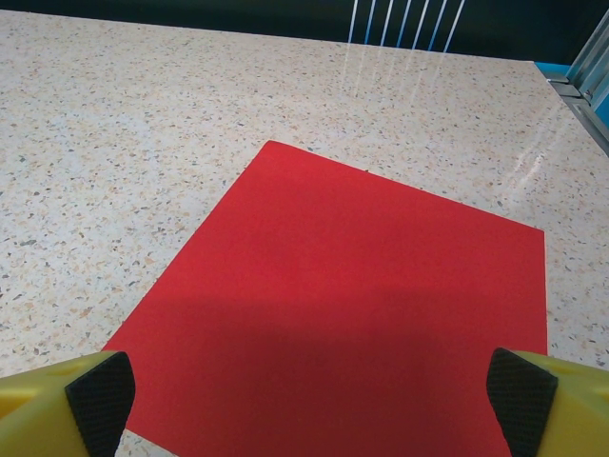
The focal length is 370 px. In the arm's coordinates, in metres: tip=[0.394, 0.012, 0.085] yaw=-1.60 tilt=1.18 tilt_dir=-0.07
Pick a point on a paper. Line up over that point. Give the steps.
Paper: pixel (363, 306)
Where the gripper would land: (292, 442)
Gap right in the image ≈ 0.035 m
Gap up in the image ≈ 0.064 m
Image right, in the arm's axes = (cos(yaw), sin(yaw)) = (cos(-1.60), sin(-1.60)) = (-0.029, -1.000)
Image up, in the arm's axes = (-sin(yaw), cos(yaw)) = (1.000, -0.029)
Move = gap right × image right + gap up × image up = 0.035 × (-0.029, -1.000) + 0.064 × (1.000, -0.029) = (0.063, -0.037) m
New position = tip + move = (0.394, 0.012) + (0.063, -0.037) = (0.457, -0.025) m
Distance to move = √(0.063² + (-0.037)²) = 0.073 m
Lined up before the move (within 0.02 m)? 0.073 ≥ 0.02, so no
